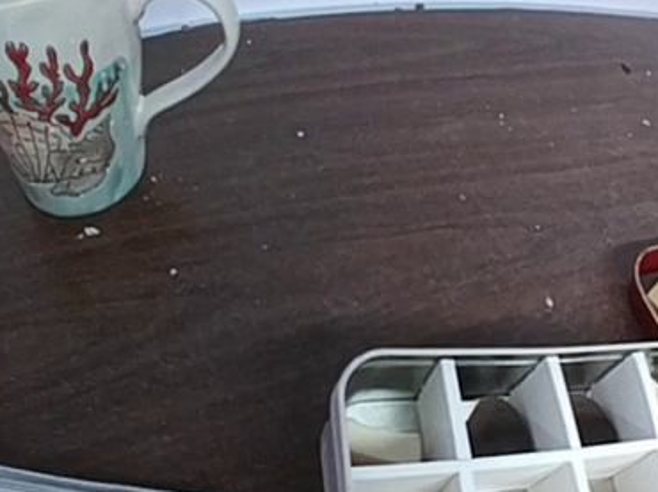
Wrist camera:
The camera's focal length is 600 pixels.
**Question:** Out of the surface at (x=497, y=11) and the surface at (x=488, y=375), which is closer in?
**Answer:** The surface at (x=488, y=375)

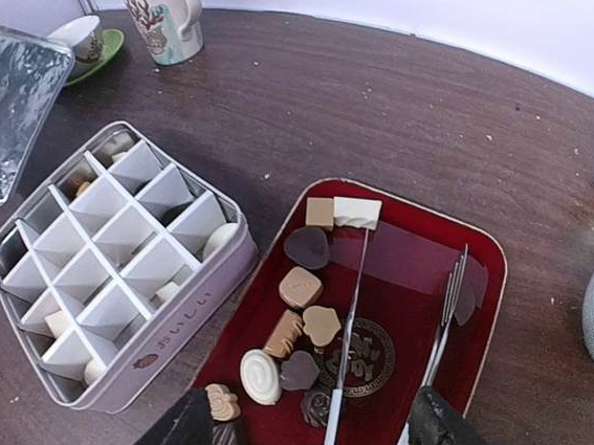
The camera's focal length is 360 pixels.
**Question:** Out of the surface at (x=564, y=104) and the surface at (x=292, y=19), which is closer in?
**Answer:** The surface at (x=564, y=104)

